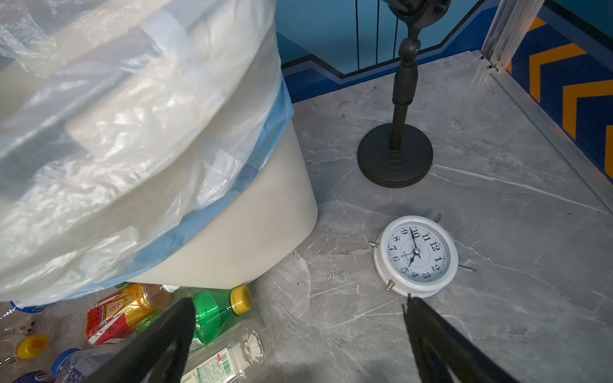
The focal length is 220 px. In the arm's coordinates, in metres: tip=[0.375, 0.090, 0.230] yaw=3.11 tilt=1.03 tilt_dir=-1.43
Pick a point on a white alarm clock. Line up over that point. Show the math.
White alarm clock: pixel (416, 251)
Spot straight below the gripper: (344, 317)
Error right in the image ≈ 0.093 m
Error up in the image ≈ 0.060 m
Image right, in the arm's axes = (cos(yaw), sin(yaw)) = (cos(3.11), sin(3.11)) = (-1.000, 0.032)
Image up, in the arm's axes = (-sin(yaw), cos(yaw)) = (-0.032, -1.000)
Move = error right × image right + error up × image up = 0.093 × (-1.000, 0.032) + 0.060 × (-0.032, -1.000) = (-0.095, -0.057) m
Target = tip + move = (0.375, 0.090) + (-0.095, -0.057) = (0.280, 0.033) m
Distance to move = √((-0.095)² + (-0.057)²) = 0.111 m
Lined up already (within 0.02 m)? 0.111 ≥ 0.02, so no
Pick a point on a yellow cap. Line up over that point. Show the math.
Yellow cap: pixel (241, 294)
Spot straight below the gripper: (344, 317)
Error right in the image ≈ -0.127 m
Error up in the image ≈ 0.026 m
Image right, in the arm's axes = (cos(yaw), sin(yaw)) = (cos(3.11), sin(3.11)) = (-1.000, 0.032)
Image up, in the arm's axes = (-sin(yaw), cos(yaw)) = (-0.032, -1.000)
Move = error right × image right + error up × image up = -0.127 × (-1.000, 0.032) + 0.026 × (-0.032, -1.000) = (0.126, -0.030) m
Target = tip + move = (0.375, 0.090) + (0.126, -0.030) = (0.501, 0.060) m
Distance to move = √(0.126² + (-0.030)²) = 0.130 m
Lined up already (within 0.02 m)? 0.130 ≥ 0.02, so no
